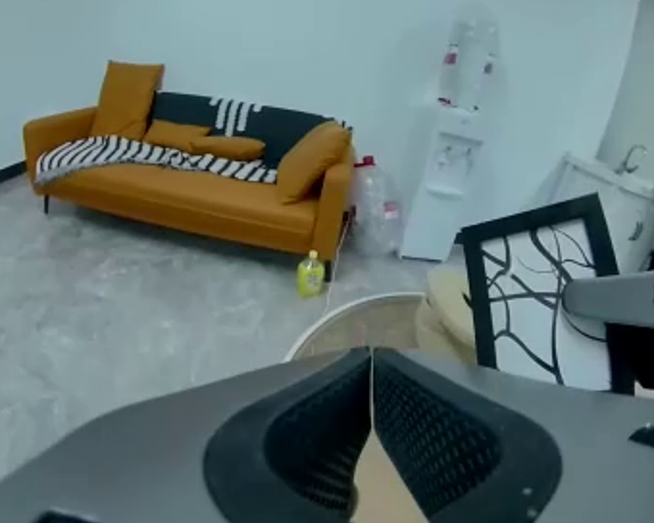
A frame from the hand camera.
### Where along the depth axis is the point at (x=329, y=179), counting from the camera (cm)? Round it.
107 centimetres

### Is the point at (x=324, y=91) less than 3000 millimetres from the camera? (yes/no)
yes

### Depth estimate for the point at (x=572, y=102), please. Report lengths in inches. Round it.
50 inches

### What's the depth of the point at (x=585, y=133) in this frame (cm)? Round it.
137 centimetres

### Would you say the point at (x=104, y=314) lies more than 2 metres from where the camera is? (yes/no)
no

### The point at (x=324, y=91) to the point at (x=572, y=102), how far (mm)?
1607 millimetres

